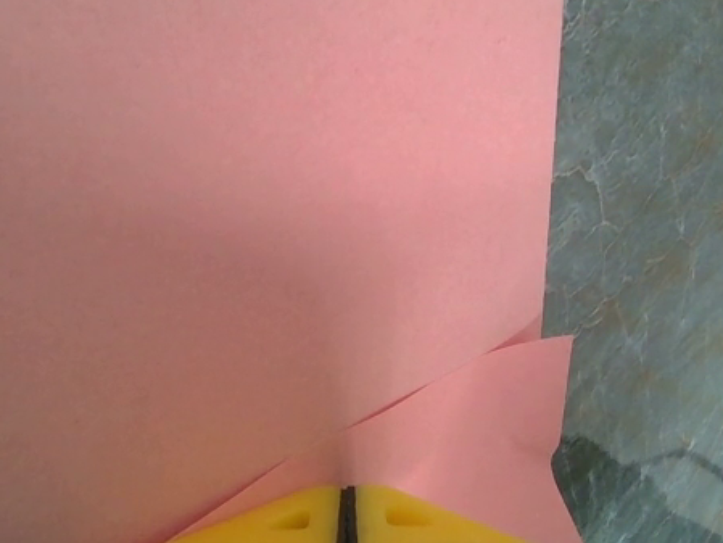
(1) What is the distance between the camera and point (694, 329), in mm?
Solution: It's about 179mm away.
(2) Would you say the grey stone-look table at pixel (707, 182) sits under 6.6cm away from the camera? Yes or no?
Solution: no
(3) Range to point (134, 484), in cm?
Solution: I'd estimate 6.9cm.
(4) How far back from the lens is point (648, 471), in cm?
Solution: It's 18.6cm away.
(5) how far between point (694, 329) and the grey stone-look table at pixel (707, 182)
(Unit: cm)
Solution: Around 4.5cm.
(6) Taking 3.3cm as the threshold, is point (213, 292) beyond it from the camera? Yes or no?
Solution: yes
